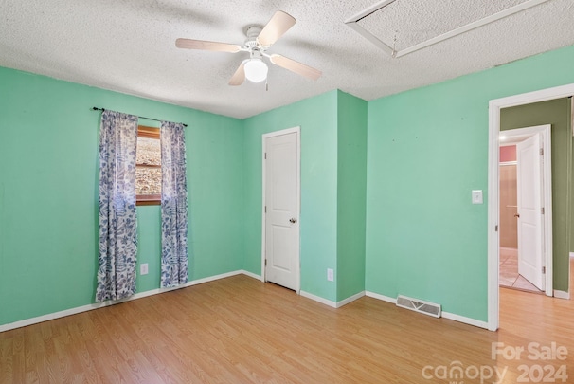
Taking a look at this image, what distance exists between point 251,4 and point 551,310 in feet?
13.6

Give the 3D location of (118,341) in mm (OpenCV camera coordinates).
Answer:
(-1495, 1334, 2381)

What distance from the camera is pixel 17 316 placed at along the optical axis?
2.59m

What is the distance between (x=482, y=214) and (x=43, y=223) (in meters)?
4.40

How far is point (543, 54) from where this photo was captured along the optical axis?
2306 millimetres

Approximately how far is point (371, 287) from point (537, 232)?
88.8 inches

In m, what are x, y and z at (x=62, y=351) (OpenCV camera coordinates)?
(-1.86, 1.32, 2.22)

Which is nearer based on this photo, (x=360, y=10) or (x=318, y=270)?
(x=360, y=10)

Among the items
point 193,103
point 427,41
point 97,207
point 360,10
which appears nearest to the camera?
point 360,10

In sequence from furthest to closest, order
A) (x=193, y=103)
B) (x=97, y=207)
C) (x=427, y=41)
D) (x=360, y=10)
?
(x=193, y=103) > (x=97, y=207) > (x=427, y=41) > (x=360, y=10)

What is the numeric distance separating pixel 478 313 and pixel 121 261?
387 cm

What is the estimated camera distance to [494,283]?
2536 millimetres

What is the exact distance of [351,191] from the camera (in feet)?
10.9

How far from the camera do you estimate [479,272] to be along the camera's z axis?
2.63 metres

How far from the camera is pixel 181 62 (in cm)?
246

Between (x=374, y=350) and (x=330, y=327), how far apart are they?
502 mm

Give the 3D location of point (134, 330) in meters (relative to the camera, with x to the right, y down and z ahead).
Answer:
(-1.47, 1.34, 2.58)

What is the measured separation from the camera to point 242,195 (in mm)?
4482

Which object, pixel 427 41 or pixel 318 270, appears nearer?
pixel 427 41

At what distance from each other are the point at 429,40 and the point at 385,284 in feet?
8.58

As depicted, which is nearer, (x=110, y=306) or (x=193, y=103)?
(x=110, y=306)

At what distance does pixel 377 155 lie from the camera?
3.45m

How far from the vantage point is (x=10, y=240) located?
2583 mm
